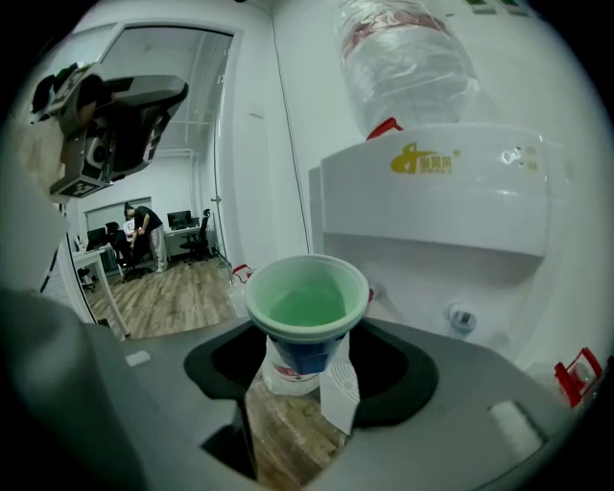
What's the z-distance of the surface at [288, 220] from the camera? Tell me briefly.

In this image, the depth of the surface at [288, 220] is roughly 30.4 inches.

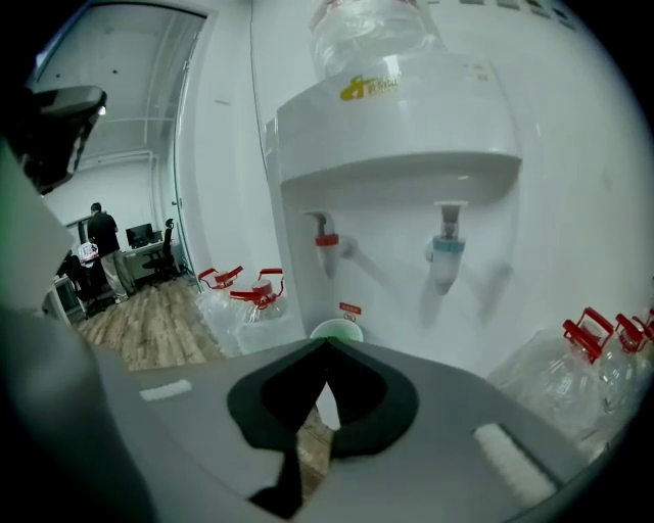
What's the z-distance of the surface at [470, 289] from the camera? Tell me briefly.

In this image, the depth of the surface at [470, 289] is roughly 5.1 inches.

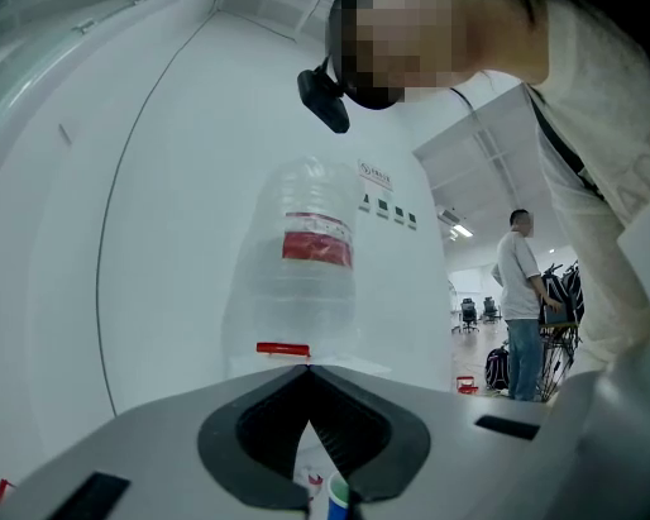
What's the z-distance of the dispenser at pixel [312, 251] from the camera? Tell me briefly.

In this image, the depth of the dispenser at pixel [312, 251] is roughly 14.7 inches.

